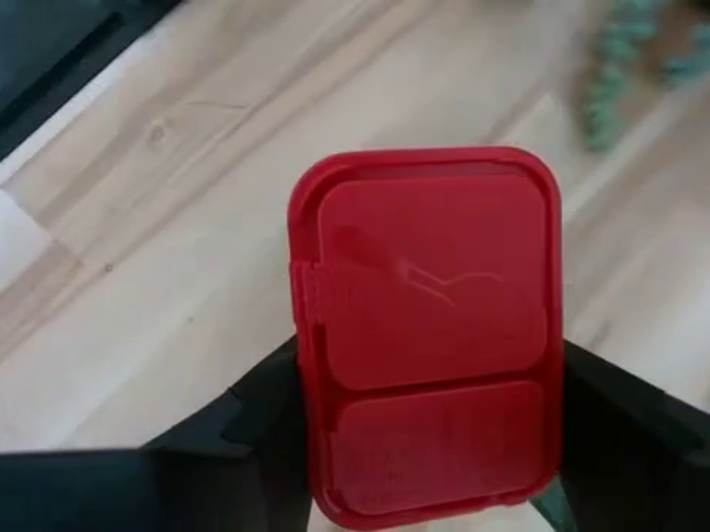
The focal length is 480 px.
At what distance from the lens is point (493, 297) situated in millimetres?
81

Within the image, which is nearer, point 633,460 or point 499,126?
point 633,460

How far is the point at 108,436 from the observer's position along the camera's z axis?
207mm

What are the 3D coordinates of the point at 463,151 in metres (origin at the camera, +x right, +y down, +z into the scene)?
(0.019, -0.019, 0.081)

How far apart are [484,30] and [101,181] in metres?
0.182

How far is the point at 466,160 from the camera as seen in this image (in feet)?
0.262

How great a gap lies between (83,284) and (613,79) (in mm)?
252

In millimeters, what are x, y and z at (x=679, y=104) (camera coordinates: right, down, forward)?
(164, -82, 230)

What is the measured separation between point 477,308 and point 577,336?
6.75 inches

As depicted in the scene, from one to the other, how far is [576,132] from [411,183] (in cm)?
18.3

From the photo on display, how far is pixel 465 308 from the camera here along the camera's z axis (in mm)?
81

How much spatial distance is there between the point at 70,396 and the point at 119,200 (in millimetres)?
84

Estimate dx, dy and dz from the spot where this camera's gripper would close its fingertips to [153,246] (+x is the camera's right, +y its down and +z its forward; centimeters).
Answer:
(-10.3, -2.8, 10.0)

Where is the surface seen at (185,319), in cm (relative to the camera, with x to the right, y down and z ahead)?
(-7.2, 2.3, 21.0)

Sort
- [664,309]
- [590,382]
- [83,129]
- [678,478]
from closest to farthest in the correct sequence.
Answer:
[678,478]
[590,382]
[83,129]
[664,309]

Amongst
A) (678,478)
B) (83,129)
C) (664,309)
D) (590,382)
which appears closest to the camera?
(678,478)

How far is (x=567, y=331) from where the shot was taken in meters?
0.226

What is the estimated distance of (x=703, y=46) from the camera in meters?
0.201

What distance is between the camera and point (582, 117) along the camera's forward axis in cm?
22.4

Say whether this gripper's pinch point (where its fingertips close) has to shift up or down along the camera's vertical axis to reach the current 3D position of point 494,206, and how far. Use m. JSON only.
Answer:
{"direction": "up", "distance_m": 0.030}

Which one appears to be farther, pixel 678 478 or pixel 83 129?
pixel 83 129

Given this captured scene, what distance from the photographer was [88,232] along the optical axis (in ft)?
0.675

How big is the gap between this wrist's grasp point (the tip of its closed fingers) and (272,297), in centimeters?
11.8

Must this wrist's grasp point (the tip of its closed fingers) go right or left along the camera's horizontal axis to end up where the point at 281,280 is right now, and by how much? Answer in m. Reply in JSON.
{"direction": "left", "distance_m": 0.050}

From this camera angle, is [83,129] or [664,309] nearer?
[83,129]

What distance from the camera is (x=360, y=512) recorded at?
0.083 m
